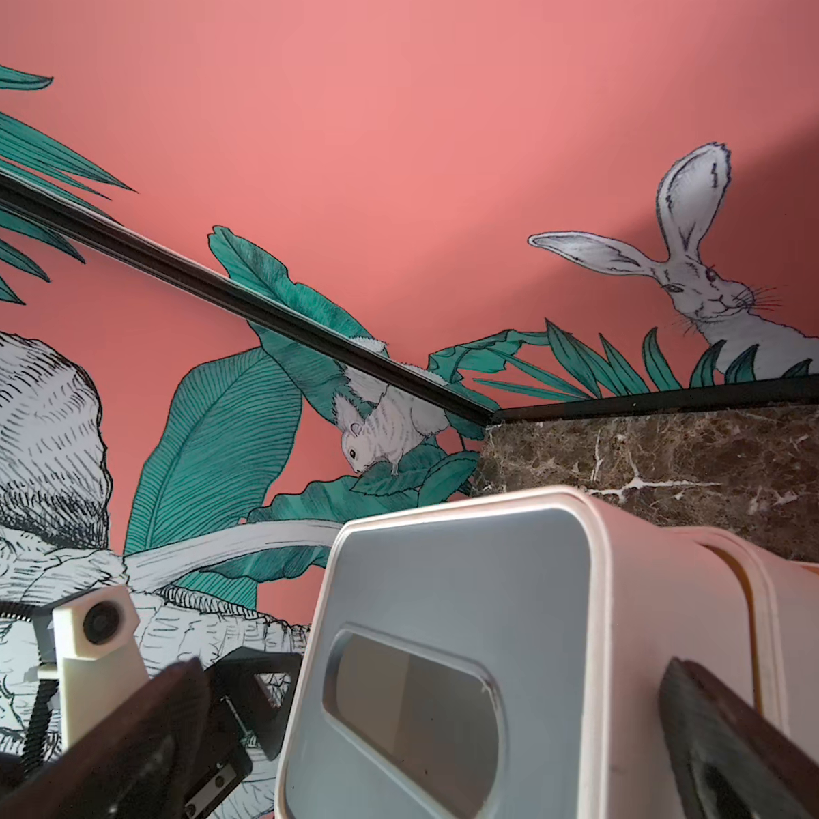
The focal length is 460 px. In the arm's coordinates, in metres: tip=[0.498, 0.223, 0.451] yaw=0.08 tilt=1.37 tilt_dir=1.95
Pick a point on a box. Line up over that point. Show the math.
Box: at (459, 603)
Spot straight below the gripper: (520, 704)
Error right in the image ≈ -0.020 m
Error up in the image ≈ 0.029 m
Image right, in the arm's axes = (cos(yaw), sin(yaw)) = (cos(0.08), sin(0.08)) = (0.997, 0.080)
Image up, in the arm's axes = (-sin(yaw), cos(yaw)) = (-0.080, 0.997)
Move = error right * image right + error up * image up = -0.020 * (0.997, 0.080) + 0.029 * (-0.080, 0.997) = (-0.022, 0.027) m
Target = tip + move = (0.498, 0.223) + (-0.022, 0.027) = (0.476, 0.250) m
Distance to move = sqrt((-0.022)^2 + 0.027^2) = 0.035 m
Already lined up (within 0.02 m)? 0.035 >= 0.02, so no
